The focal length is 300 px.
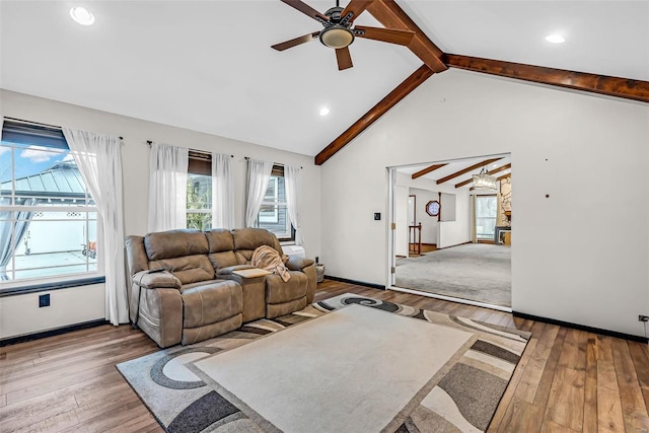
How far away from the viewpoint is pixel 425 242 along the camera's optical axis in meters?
11.8

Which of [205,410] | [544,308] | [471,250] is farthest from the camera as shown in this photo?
[471,250]

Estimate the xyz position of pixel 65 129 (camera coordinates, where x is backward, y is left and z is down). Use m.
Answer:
(-3.29, 2.82, -0.95)

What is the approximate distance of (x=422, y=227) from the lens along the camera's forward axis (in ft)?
39.1

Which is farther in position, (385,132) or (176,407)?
(385,132)

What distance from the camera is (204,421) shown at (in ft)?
6.15

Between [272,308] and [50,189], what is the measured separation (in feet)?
9.26

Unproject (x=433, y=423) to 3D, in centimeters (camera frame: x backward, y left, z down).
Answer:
(-186, -67, 127)

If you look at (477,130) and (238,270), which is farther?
(477,130)

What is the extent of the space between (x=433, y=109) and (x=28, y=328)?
5.74m

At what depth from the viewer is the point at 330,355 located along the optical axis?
2730 millimetres

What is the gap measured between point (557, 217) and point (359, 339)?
283cm

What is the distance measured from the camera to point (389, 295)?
4.88 m

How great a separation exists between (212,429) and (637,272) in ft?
14.1

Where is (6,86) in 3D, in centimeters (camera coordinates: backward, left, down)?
(-296, 310, -127)

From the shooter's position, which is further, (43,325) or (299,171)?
(299,171)

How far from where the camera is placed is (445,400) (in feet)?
6.88

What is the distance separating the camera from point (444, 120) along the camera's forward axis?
461cm

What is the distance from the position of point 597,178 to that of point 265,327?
4.13 meters

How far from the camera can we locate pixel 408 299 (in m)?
4.65

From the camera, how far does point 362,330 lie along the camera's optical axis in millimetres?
3326

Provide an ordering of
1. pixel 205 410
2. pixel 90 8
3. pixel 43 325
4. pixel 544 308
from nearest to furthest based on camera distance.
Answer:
pixel 205 410
pixel 90 8
pixel 43 325
pixel 544 308

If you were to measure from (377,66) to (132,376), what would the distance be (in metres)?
4.52
